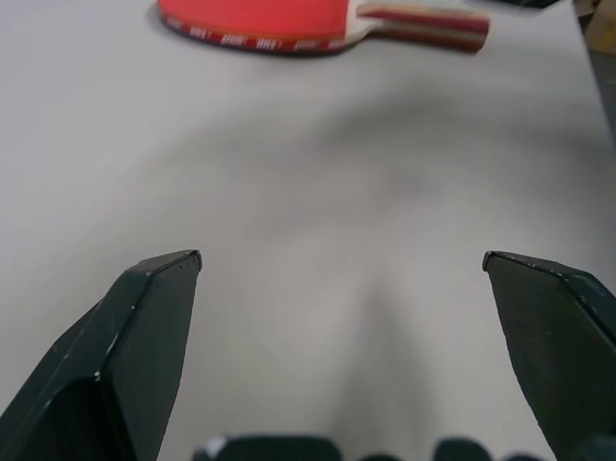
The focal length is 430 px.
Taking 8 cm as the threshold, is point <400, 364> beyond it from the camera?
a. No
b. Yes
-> b
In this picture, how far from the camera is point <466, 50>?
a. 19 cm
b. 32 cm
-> b
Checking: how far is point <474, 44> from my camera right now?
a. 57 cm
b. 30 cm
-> b
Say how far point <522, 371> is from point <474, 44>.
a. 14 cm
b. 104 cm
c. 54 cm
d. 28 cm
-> d
